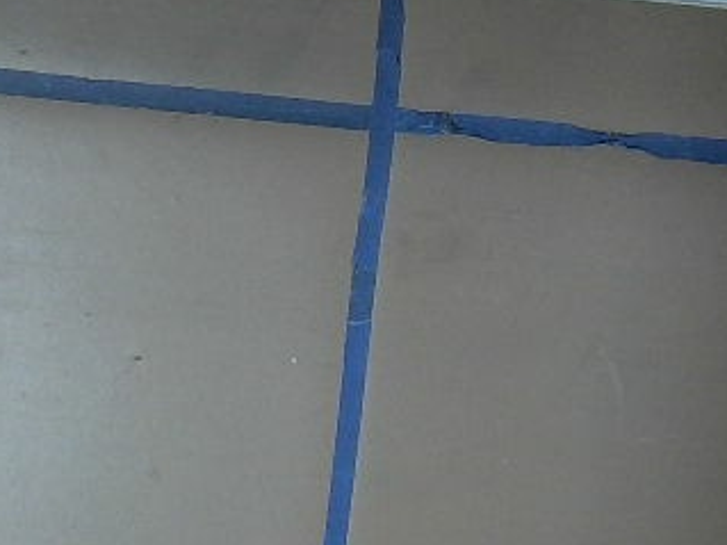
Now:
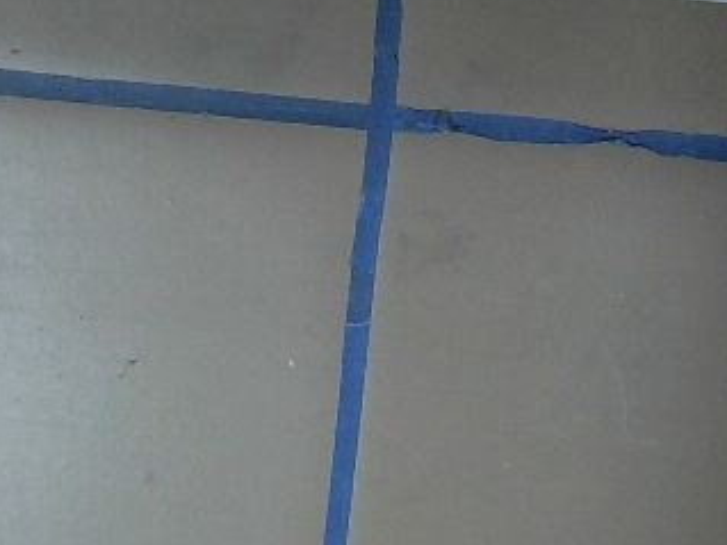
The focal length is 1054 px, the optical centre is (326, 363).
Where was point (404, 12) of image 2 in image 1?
[406, 16]
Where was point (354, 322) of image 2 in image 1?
[355, 320]
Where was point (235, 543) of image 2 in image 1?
[237, 538]
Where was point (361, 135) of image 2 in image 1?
[363, 136]
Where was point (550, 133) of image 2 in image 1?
[549, 135]
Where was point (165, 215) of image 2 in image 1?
[170, 214]
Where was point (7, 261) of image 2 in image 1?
[15, 258]
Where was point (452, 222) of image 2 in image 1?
[452, 222]
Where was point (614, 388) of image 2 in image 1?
[611, 387]
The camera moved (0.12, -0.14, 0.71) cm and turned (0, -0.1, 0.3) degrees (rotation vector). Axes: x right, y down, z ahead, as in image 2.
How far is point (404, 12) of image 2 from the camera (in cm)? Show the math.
Same point in image 1: (406, 16)
Lens distortion: small
With the camera's turn undone = (406, 16) rotated by (0, 0.1, -0.3) degrees = (406, 16)
Disparity in y = 16 - 12 = 4 px, too small to triangulate
Depth by eye: about 41.4 cm
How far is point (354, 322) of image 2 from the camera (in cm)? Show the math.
Same point in image 1: (355, 320)
Lens distortion: small
With the camera's turn undone = (355, 320) rotated by (0, 0.1, -0.3) degrees = (357, 320)
Disparity in x = 357 - 354 = 3 px, too small to triangulate
Depth by eye: about 44.4 cm
